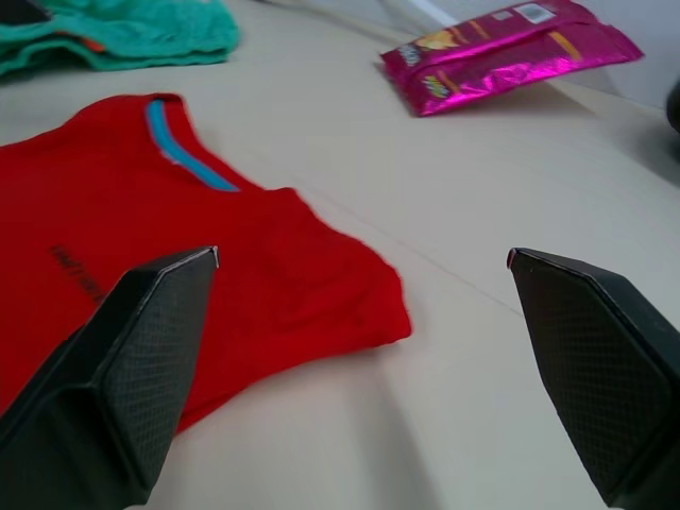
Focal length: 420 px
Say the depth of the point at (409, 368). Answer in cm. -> 17 cm
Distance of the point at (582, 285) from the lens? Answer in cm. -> 7 cm
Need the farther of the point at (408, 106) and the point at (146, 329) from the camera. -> The point at (408, 106)
